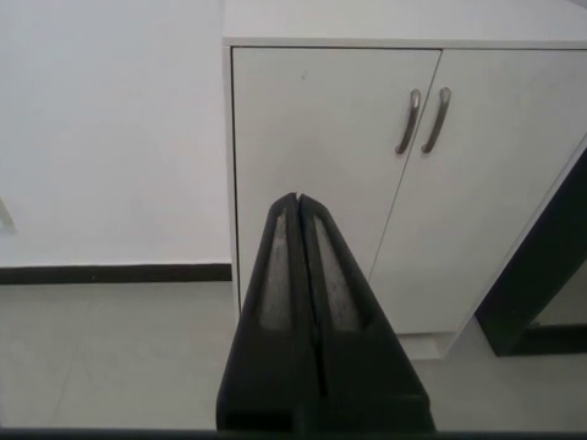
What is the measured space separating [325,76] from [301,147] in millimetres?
111

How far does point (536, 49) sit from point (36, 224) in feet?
3.849

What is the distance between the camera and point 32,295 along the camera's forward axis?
1189 mm

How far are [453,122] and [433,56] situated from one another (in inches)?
4.59

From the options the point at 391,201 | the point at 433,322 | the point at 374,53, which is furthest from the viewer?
the point at 433,322

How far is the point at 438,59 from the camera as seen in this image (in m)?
0.544

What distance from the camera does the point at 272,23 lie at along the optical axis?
513 mm

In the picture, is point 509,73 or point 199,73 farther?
point 199,73

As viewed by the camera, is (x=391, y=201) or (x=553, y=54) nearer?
(x=553, y=54)

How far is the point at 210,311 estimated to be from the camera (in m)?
1.210

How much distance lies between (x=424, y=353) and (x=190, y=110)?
920 millimetres

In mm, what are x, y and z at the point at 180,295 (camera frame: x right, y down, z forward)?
(-356, 236, 1237)

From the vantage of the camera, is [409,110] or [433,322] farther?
[433,322]

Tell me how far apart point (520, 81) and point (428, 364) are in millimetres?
844

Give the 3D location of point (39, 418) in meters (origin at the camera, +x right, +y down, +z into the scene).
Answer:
(-0.625, 0.490, 0.937)

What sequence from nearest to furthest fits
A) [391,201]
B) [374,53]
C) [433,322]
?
1. [374,53]
2. [391,201]
3. [433,322]

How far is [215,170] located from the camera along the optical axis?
99.3 cm

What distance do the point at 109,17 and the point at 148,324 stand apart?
81.2cm

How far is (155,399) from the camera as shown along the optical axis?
101.0cm

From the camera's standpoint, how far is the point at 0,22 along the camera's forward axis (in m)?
0.720

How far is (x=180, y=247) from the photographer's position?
3.888 ft

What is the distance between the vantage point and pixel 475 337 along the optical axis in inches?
48.95

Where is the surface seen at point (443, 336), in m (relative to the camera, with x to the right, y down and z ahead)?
(0.409, 0.321, 1.129)
